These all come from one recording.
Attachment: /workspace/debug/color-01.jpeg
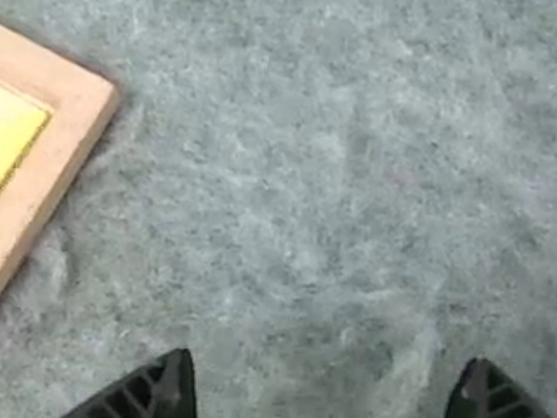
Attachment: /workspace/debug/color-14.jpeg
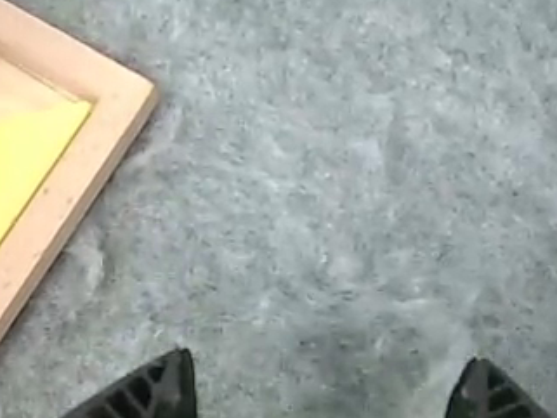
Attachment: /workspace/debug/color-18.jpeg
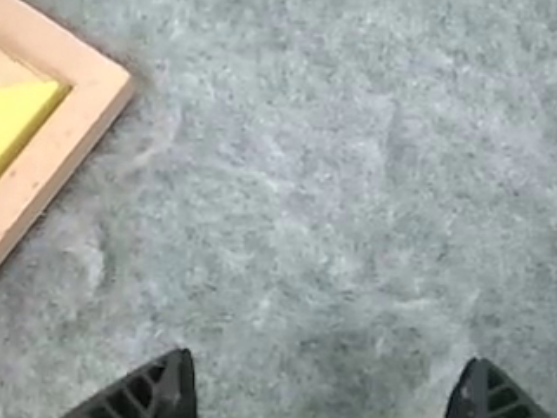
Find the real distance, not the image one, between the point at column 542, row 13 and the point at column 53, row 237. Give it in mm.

143

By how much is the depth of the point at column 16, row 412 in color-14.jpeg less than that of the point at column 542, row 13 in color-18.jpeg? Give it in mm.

36

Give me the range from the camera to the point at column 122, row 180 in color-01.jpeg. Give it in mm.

200

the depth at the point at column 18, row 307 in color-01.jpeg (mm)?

190

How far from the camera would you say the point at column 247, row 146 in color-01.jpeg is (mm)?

204

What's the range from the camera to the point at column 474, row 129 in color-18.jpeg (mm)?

210

